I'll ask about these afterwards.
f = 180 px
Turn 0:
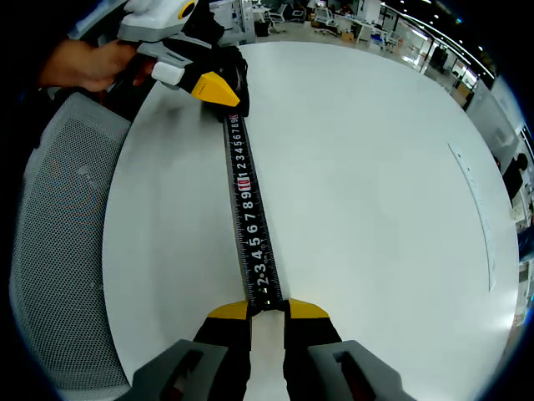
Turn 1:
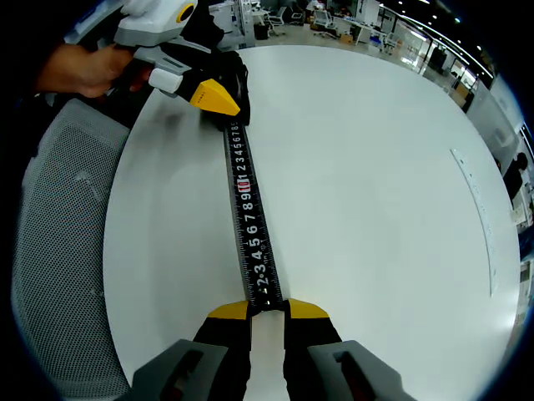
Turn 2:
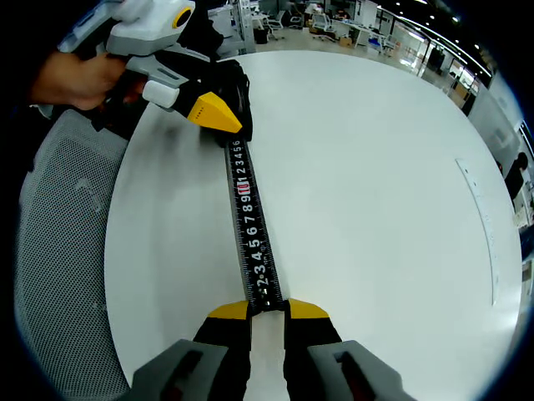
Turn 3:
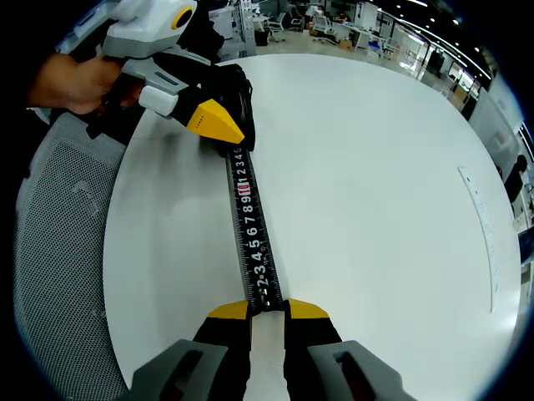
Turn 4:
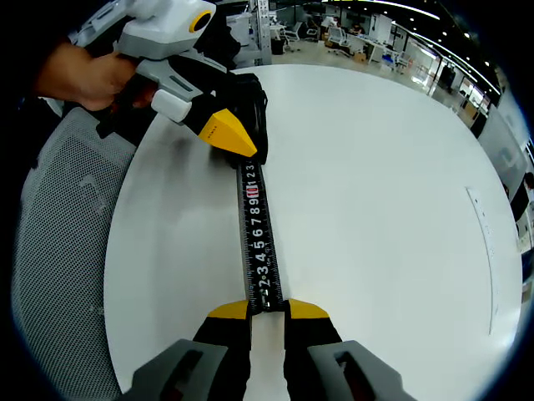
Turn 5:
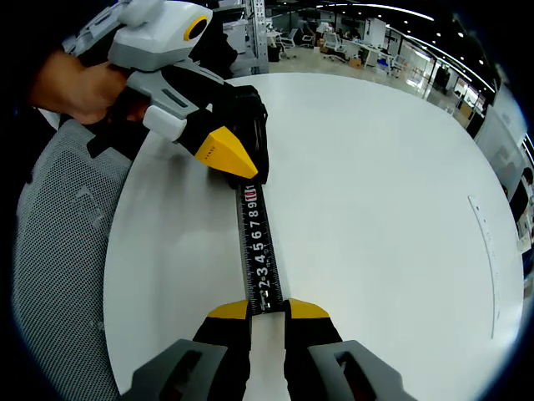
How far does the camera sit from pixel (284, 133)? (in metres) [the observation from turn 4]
0.199 m
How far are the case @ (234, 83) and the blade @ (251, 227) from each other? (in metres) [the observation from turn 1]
0.158 m
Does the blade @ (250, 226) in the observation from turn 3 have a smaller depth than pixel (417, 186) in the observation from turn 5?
Yes
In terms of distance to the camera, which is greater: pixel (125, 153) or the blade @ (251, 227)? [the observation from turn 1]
Pixel (125, 153)
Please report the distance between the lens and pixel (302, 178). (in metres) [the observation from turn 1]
0.158 m
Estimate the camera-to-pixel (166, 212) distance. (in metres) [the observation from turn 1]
0.154 m
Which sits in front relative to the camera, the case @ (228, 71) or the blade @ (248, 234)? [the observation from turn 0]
The blade
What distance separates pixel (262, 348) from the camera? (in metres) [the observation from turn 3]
0.109 m
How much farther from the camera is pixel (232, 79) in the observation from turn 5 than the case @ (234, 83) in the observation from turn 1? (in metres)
0.237 m
